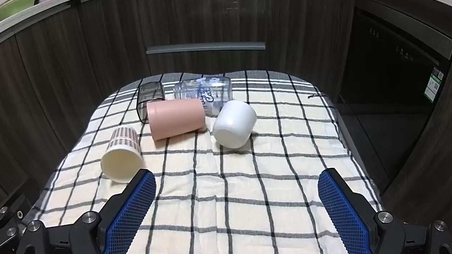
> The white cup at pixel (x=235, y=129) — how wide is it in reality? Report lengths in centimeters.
6.4 cm
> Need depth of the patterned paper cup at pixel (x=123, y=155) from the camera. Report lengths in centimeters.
30.3 cm
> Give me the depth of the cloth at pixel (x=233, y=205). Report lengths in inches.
11.7 in
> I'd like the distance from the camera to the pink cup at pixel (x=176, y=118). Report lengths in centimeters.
38.8 cm
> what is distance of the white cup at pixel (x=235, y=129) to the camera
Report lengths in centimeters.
35.7 cm
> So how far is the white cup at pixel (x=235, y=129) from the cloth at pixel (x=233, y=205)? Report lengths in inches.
4.8 in
